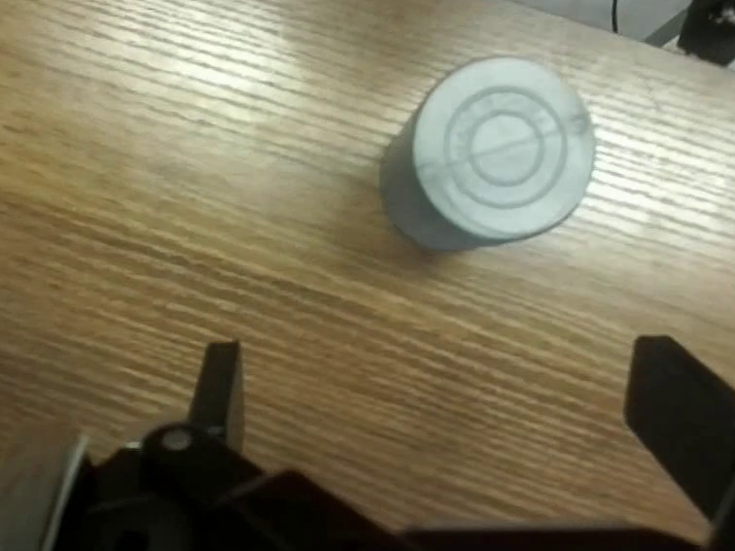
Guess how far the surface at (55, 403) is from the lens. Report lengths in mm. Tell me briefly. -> The range from the camera to the surface at (55, 403) is 240 mm.
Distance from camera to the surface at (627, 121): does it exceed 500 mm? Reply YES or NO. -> NO
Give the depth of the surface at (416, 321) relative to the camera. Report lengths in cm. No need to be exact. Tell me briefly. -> The range from the camera to the surface at (416, 321) is 25 cm.
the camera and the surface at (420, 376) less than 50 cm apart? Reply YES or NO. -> YES
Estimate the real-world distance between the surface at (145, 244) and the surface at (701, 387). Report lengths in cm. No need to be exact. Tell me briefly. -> Straight-line distance, the surface at (145, 244) to the surface at (701, 387): 18 cm.
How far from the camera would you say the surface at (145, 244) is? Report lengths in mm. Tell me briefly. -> Looking through the camera, the surface at (145, 244) is about 241 mm away.
